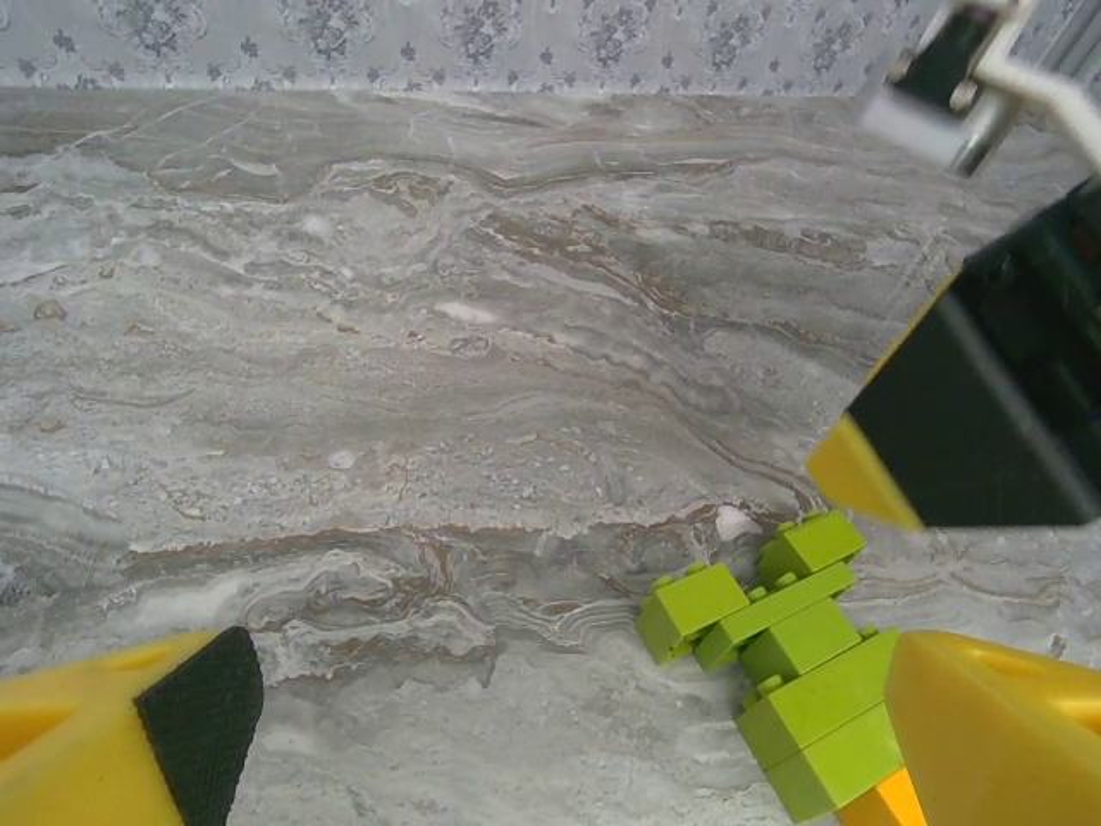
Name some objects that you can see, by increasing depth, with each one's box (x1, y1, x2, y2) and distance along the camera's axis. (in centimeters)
green toy block structure: [766, 702, 905, 823]; 21.6 cm
green toy block structure: [736, 630, 898, 769]; 22.7 cm
green toy block structure: [637, 563, 748, 664]; 24.4 cm
green toy block structure: [695, 563, 855, 669]; 24.6 cm
green toy block structure: [738, 599, 862, 685]; 24.7 cm

